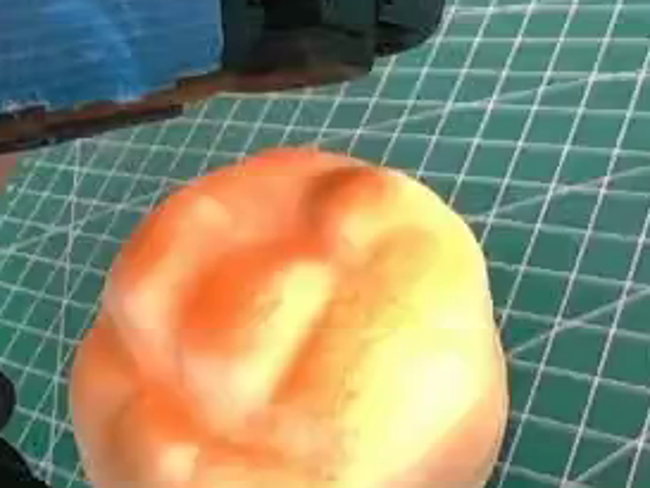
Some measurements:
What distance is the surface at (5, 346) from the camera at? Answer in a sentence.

From the viewpoint of this photo, the surface at (5, 346) is 0.229 m away.

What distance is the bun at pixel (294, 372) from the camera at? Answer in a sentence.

From the viewpoint of this photo, the bun at pixel (294, 372) is 0.141 m away.

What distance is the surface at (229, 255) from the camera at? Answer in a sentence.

From the viewpoint of this photo, the surface at (229, 255) is 0.153 m away.

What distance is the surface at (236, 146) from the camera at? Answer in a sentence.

From the viewpoint of this photo, the surface at (236, 146) is 0.240 m away.

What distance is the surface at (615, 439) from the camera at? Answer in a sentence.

From the viewpoint of this photo, the surface at (615, 439) is 0.163 m away.

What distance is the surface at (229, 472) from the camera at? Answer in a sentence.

From the viewpoint of this photo, the surface at (229, 472) is 0.141 m away.

